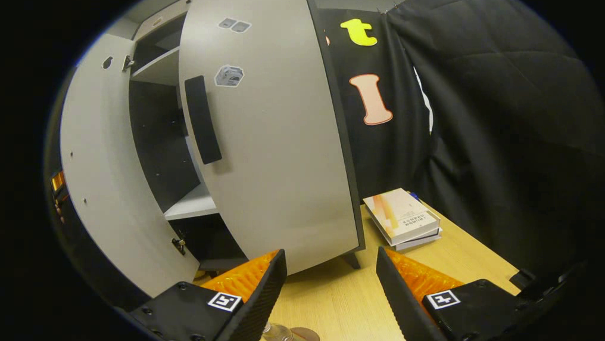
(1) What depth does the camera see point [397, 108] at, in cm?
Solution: 86.7cm
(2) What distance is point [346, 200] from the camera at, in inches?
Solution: 14.8in
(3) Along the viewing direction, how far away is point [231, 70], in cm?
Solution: 25.7cm
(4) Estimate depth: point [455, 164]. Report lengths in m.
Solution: 0.712m
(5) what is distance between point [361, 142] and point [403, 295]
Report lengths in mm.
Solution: 870mm
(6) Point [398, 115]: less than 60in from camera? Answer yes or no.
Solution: yes
